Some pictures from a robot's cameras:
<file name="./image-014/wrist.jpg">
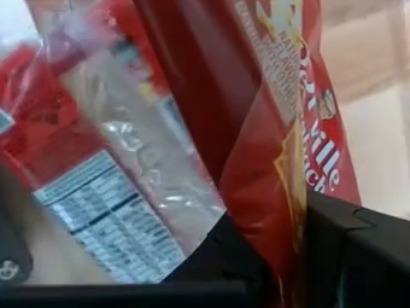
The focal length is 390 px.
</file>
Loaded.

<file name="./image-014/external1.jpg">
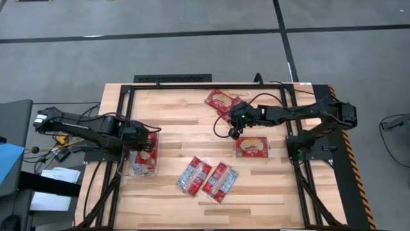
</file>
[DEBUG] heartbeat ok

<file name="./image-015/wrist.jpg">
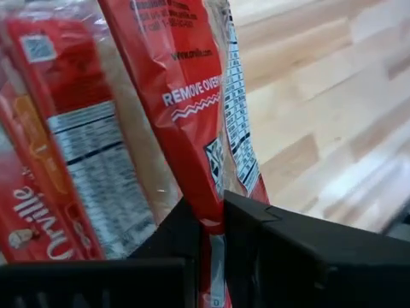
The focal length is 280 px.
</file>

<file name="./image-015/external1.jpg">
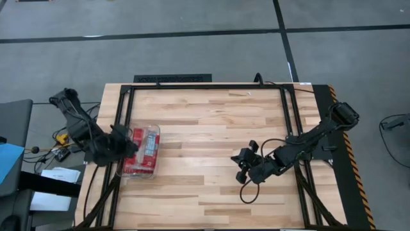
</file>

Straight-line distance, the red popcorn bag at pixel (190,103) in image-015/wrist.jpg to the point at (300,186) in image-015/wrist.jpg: 37.7 centimetres.
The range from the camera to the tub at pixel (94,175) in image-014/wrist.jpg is 18.7 centimetres.
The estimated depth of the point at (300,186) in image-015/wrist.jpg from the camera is 42.3 centimetres.
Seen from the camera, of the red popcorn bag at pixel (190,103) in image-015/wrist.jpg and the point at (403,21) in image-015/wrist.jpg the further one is the point at (403,21) in image-015/wrist.jpg.
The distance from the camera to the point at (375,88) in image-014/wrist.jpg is 21.2 centimetres.
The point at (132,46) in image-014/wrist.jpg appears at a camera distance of 17.0 centimetres.
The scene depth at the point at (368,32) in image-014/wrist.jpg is 20.1 centimetres.
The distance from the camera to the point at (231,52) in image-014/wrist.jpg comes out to 6.6 centimetres.
